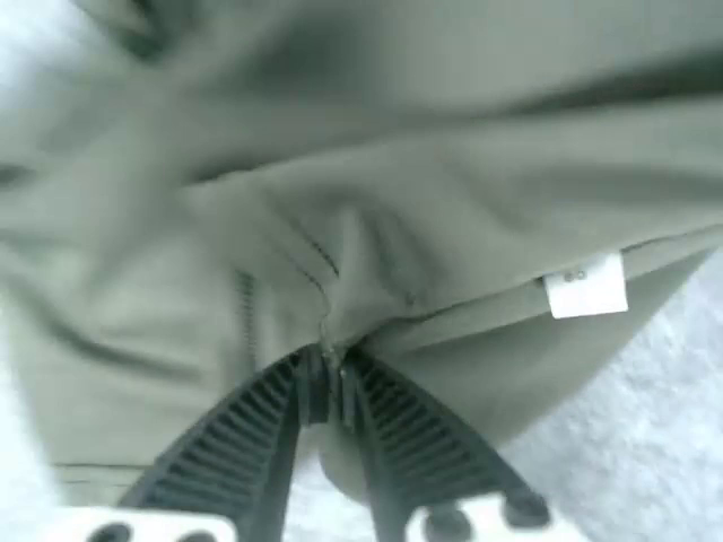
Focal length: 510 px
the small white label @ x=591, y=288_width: 21 mm
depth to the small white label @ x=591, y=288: 146 mm
